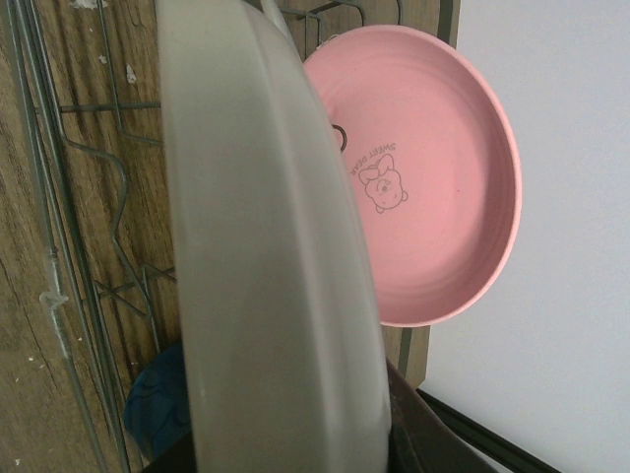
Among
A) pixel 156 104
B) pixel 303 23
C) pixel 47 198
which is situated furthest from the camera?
pixel 303 23

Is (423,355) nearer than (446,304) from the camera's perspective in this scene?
No

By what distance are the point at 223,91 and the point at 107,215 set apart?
21.8cm

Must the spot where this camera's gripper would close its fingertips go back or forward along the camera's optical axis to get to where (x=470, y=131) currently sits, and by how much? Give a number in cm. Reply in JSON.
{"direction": "forward", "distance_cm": 12.3}

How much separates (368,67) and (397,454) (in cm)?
24.4

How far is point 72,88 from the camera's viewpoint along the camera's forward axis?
21.3cm

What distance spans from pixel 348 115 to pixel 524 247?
38.4cm

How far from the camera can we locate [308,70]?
0.869 feet

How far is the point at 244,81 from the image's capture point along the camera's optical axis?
0.205 ft

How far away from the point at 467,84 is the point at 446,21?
33.6 centimetres

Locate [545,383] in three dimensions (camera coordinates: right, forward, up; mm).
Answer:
(350, 572, -222)

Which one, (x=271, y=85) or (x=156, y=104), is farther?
(x=156, y=104)

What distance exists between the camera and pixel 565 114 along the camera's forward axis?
1.457ft

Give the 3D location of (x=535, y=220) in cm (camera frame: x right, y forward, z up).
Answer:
(29.5, 50.7, 2.2)

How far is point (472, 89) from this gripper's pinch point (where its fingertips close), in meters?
0.173

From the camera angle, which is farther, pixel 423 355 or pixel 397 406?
pixel 423 355

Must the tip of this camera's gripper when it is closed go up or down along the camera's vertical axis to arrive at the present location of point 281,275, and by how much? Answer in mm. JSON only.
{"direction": "up", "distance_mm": 29}

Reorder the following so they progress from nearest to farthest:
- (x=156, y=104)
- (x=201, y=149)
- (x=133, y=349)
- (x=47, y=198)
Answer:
1. (x=201, y=149)
2. (x=47, y=198)
3. (x=156, y=104)
4. (x=133, y=349)

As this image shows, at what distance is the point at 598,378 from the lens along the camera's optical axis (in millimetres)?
515

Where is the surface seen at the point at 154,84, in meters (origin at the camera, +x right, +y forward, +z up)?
(-0.102, 0.244, 0.097)

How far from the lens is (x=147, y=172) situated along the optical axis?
0.839ft

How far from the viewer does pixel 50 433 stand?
10.01 inches

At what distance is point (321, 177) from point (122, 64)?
0.718ft

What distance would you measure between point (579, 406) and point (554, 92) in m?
0.437

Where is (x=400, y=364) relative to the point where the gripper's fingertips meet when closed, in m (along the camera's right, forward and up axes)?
(0.144, 0.543, -0.178)

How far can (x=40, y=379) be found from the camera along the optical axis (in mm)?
241

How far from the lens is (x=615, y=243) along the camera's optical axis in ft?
1.480
